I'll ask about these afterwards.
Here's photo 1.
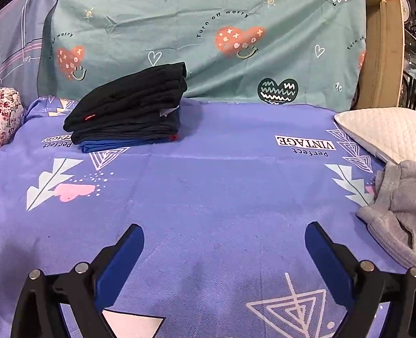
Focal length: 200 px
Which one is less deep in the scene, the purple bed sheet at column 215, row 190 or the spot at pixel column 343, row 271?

The spot at pixel column 343, row 271

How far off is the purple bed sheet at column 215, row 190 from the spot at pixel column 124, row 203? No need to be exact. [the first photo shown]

Approximately 14 centimetres

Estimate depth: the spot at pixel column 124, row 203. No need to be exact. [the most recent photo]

Approximately 27 centimetres

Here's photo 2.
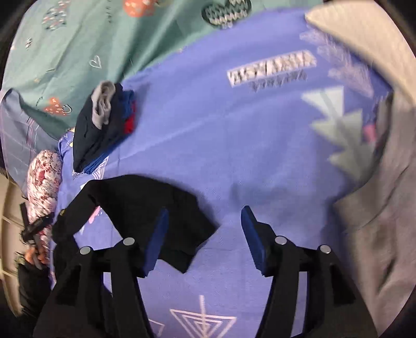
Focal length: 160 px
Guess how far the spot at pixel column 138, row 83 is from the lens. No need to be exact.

Approximately 41 centimetres

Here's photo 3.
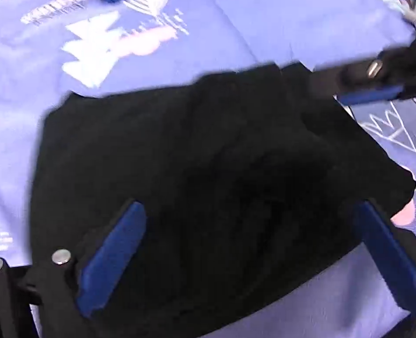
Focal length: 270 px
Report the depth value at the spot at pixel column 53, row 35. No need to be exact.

Approximately 34 centimetres

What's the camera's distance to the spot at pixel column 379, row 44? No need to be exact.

Approximately 32 centimetres

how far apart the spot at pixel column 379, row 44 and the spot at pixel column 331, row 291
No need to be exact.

Approximately 37 centimetres

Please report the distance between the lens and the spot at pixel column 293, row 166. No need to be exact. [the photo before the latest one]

Approximately 18 centimetres

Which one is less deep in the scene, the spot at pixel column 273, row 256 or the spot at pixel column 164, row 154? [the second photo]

The spot at pixel column 273, row 256

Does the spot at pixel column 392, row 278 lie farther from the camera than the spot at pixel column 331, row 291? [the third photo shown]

No

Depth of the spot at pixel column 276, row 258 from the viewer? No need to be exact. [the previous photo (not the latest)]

Approximately 7 centimetres

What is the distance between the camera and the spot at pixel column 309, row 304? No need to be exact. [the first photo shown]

Approximately 14 centimetres

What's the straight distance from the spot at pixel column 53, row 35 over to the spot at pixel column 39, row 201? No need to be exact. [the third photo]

Approximately 28 centimetres

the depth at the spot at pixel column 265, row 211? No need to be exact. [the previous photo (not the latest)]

Approximately 17 centimetres

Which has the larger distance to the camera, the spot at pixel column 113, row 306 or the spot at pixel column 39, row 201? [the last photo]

The spot at pixel column 39, row 201

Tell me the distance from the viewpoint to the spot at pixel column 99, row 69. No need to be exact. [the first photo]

Approximately 55 centimetres

